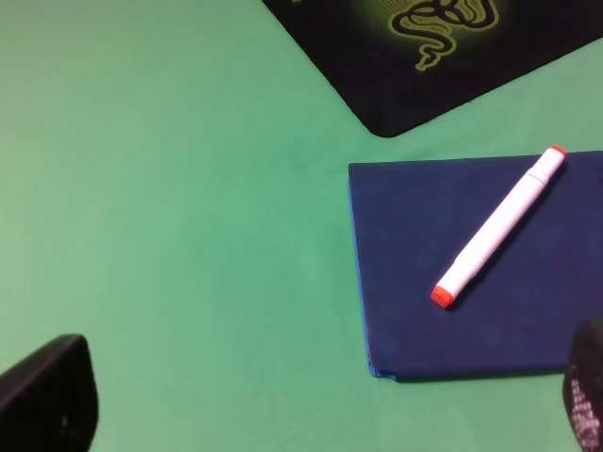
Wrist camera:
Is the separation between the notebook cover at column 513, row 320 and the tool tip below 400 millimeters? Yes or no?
Yes.
